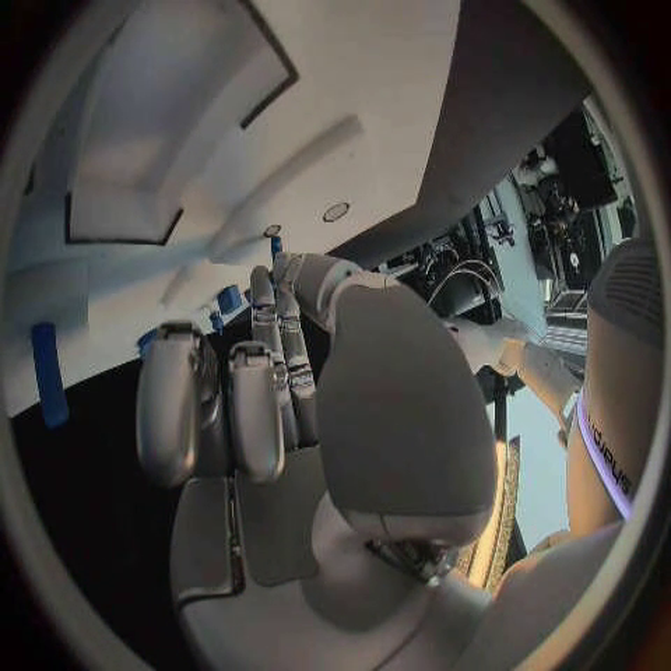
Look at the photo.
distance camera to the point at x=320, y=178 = 93 mm
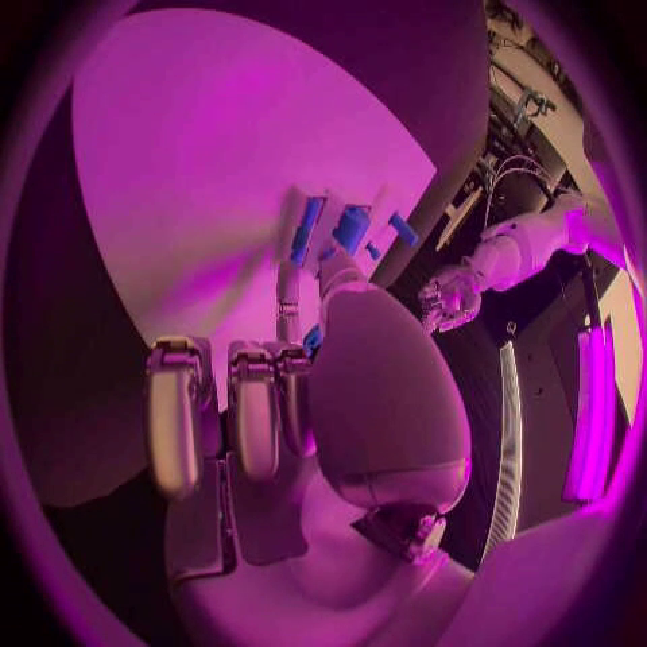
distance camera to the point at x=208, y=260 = 98 mm
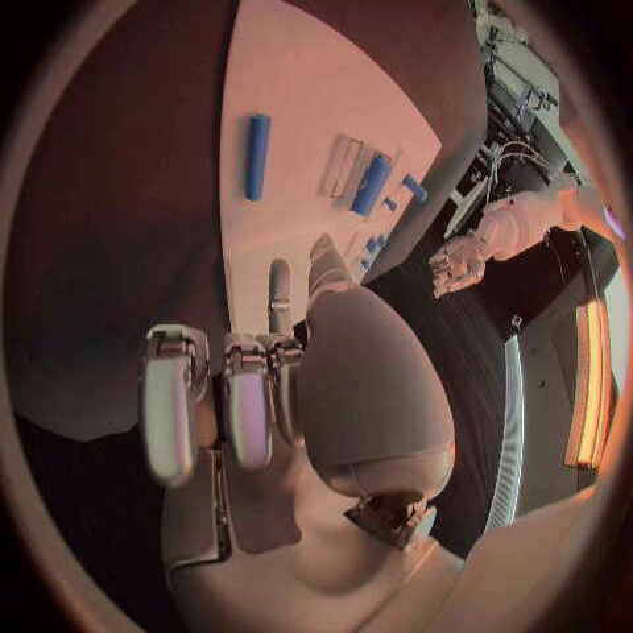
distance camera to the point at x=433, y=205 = 452 mm
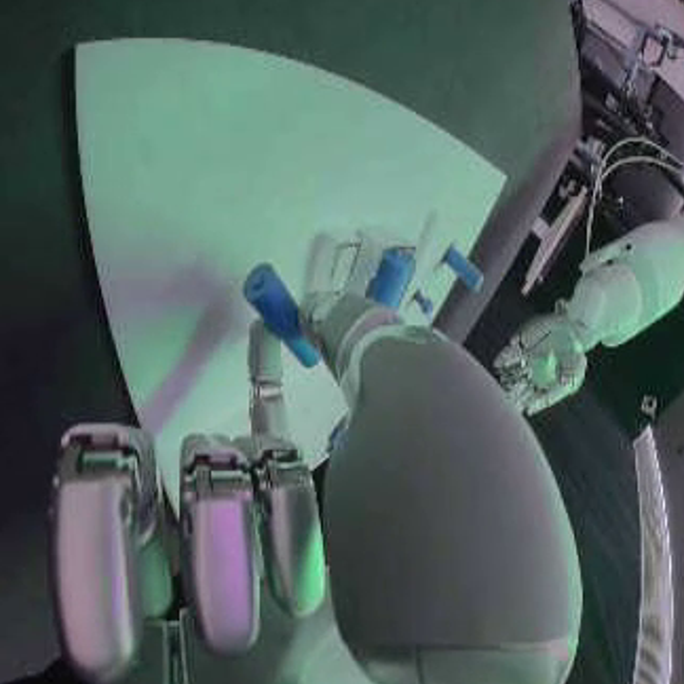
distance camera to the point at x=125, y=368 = 104 mm
